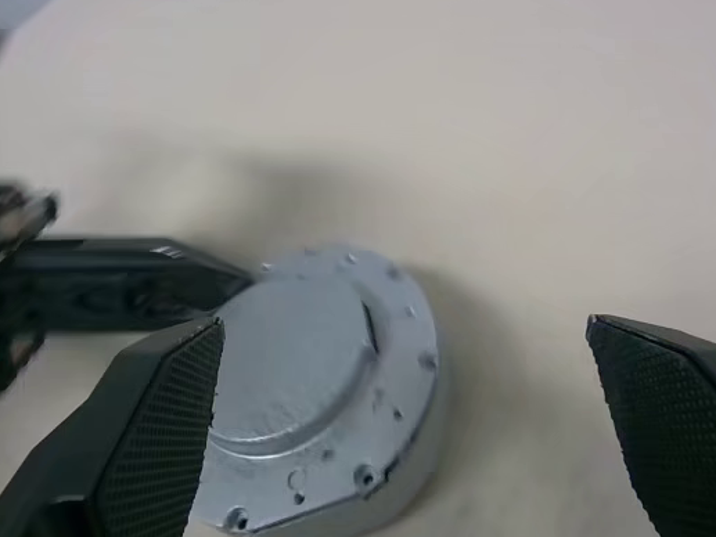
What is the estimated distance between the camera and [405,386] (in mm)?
143

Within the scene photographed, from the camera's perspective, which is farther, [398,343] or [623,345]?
[398,343]

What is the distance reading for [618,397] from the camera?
9.3 centimetres

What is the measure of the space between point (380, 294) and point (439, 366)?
3.0cm

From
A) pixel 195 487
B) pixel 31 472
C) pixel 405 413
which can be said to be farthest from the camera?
pixel 405 413

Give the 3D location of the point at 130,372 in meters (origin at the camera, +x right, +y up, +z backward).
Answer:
(-0.030, -0.014, -0.071)

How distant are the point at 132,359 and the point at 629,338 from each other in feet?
0.248

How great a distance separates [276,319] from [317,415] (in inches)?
1.38

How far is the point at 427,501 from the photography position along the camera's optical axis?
0.530ft

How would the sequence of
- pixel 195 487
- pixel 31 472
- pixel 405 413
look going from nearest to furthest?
1. pixel 31 472
2. pixel 195 487
3. pixel 405 413

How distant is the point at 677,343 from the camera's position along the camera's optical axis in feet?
0.258

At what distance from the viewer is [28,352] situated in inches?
6.43

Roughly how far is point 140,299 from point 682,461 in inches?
5.57

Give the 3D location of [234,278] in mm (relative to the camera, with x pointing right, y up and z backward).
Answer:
(-39, -3, -173)

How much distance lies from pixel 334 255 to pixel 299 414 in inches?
2.36

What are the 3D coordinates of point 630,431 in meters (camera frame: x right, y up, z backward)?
(0.044, -0.026, -0.088)

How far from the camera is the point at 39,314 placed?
0.156m

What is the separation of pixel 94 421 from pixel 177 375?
0.049 ft

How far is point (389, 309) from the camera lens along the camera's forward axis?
15.9 centimetres

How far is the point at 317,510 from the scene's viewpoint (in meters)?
0.131

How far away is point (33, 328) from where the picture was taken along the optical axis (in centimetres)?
15.9

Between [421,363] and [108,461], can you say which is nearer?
[108,461]

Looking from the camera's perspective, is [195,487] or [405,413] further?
[405,413]
